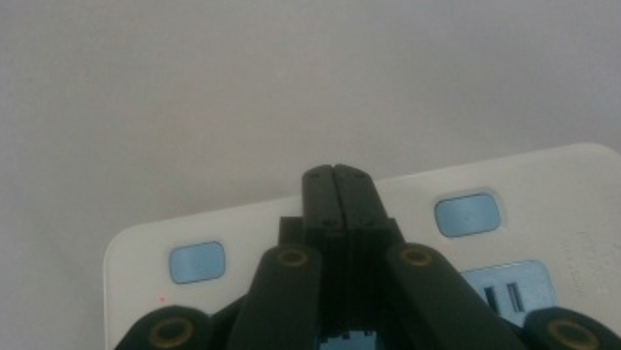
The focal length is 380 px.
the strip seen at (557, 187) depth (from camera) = 113 mm.
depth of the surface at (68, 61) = 173 mm.
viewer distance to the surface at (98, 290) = 147 mm.
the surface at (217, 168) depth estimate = 155 mm.
